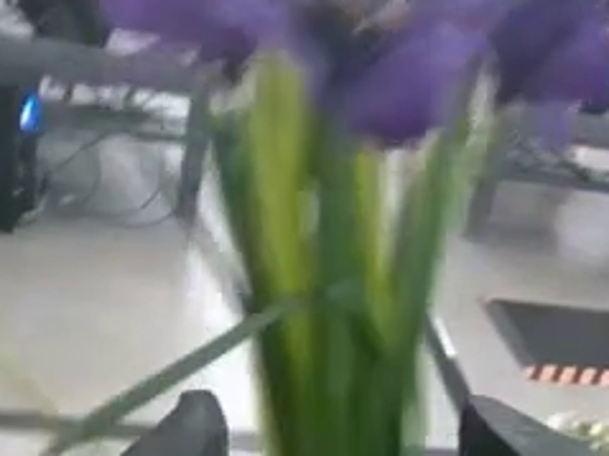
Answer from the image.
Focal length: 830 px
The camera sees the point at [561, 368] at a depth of 244 centimeters.
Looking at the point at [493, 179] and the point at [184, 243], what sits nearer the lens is the point at [184, 243].
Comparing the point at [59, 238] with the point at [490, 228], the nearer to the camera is the point at [59, 238].
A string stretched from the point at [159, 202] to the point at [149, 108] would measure 37 centimeters.
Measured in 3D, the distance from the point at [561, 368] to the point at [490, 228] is 107 centimeters.
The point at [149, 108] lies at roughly 309 centimeters from the camera.
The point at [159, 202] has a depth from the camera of 300 centimeters.
